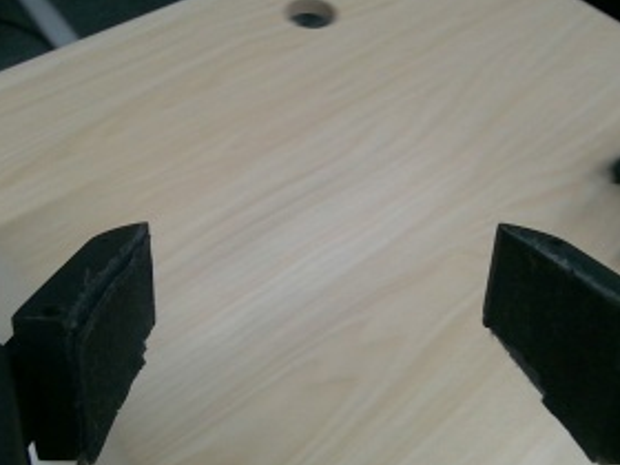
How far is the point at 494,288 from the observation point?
0.10m

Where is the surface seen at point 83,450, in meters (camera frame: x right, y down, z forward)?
(-0.032, 0.031, 0.066)

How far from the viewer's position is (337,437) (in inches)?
10.51

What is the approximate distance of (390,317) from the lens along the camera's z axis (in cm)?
30.6

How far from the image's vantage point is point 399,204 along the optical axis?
0.35m

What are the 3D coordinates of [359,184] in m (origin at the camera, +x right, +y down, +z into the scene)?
(0.036, -0.035, 0.356)

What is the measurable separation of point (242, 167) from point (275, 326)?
12.5 centimetres

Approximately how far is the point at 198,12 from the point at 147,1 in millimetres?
1151

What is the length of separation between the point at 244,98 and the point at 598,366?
35.4 centimetres

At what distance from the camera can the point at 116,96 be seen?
1.237ft

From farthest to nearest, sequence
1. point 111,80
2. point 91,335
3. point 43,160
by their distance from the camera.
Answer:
1. point 111,80
2. point 43,160
3. point 91,335

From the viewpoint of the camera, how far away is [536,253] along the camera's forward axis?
0.09m

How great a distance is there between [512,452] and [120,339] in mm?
264

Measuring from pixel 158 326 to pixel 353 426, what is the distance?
12.7 cm

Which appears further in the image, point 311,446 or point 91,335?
point 311,446

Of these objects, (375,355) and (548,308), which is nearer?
(548,308)

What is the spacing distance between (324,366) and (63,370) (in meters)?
0.23

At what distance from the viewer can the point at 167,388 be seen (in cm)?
27.0

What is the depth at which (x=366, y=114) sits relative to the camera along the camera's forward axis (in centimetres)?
39.3

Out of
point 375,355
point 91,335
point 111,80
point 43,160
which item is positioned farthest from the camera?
point 111,80

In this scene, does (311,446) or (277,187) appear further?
(277,187)

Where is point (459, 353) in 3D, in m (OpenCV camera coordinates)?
(0.090, 0.073, 0.300)

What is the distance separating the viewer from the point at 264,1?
0.46 metres
